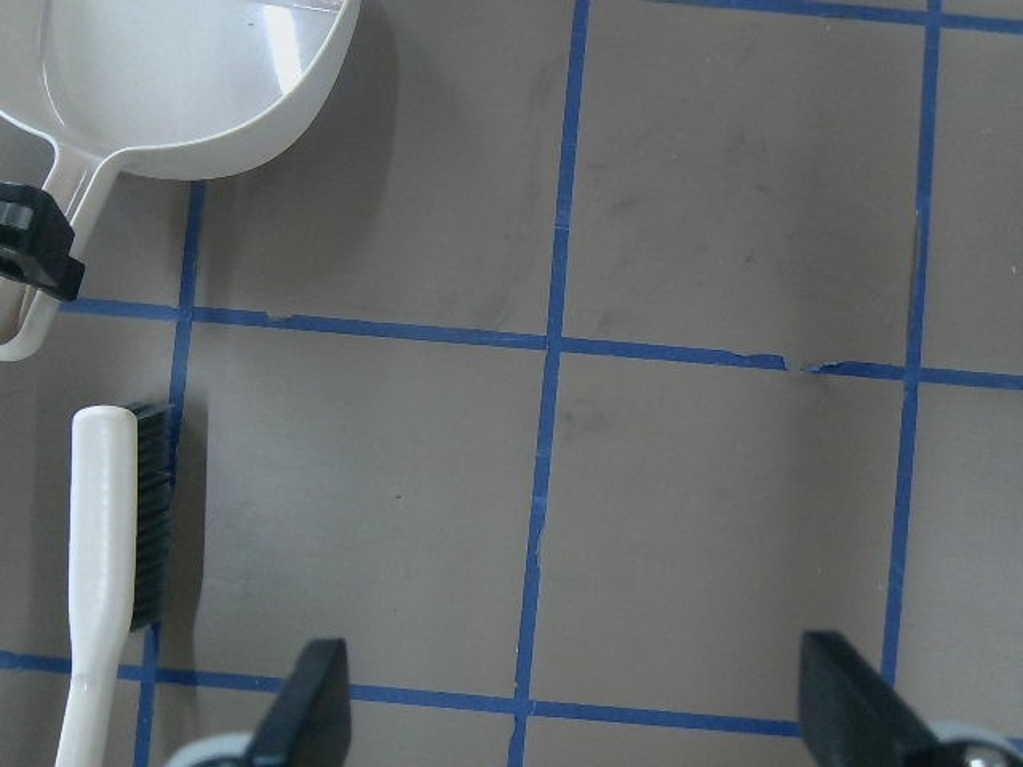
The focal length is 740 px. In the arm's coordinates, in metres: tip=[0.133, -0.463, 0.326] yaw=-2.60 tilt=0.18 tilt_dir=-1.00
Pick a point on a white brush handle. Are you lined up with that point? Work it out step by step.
White brush handle: pixel (104, 432)
Spot straight below the gripper: (538, 512)
Gap right in the image ≈ -0.256 m
Gap up in the image ≈ 0.055 m
Image right, in the arm's axes = (cos(yaw), sin(yaw)) = (cos(-2.60), sin(-2.60)) = (-0.857, -0.516)
Image up, in the arm's axes = (-sin(yaw), cos(yaw)) = (0.516, -0.857)
Move = gap right · image right + gap up · image up = -0.256 · (-0.857, -0.516) + 0.055 · (0.516, -0.857) = (0.248, 0.085) m
Target = tip + move = (0.133, -0.463) + (0.248, 0.085) = (0.381, -0.378) m
Length of the move = √(0.248² + 0.085²) = 0.262 m
Lined up (within 0.02 m)? 0.262 ≥ 0.02, so no
